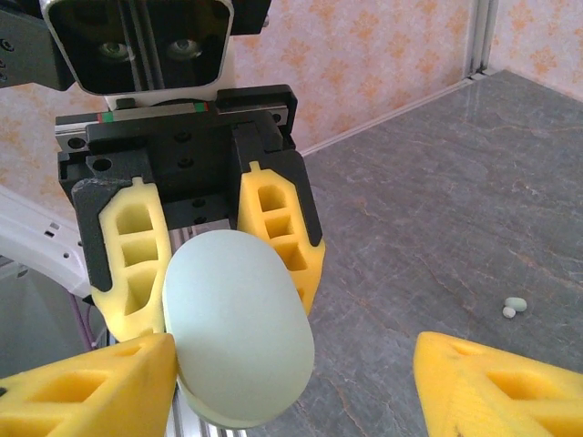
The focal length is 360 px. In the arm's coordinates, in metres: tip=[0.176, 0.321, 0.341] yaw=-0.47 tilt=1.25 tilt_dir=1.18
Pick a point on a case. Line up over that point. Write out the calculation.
Case: at (239, 328)
Going straight down, the gripper lands at: (304, 363)
Error right in the picture ~ -0.017 m
Error up in the picture ~ 0.008 m
Picture right, in the arm's axes = (cos(yaw), sin(yaw)) = (cos(-0.47), sin(-0.47)) = (0.892, -0.453)
Picture up, in the arm's axes = (-sin(yaw), cos(yaw)) = (0.453, 0.892)
Move = error right * picture right + error up * picture up = -0.017 * (0.892, -0.453) + 0.008 * (0.453, 0.892) = (-0.012, 0.015) m
Target = tip + move = (0.176, 0.321) + (-0.012, 0.015) = (0.164, 0.336) m
Distance to move = sqrt((-0.012)**2 + 0.015**2) = 0.019 m
Lined up already (within 0.02 m)? 0.019 < 0.02, so yes
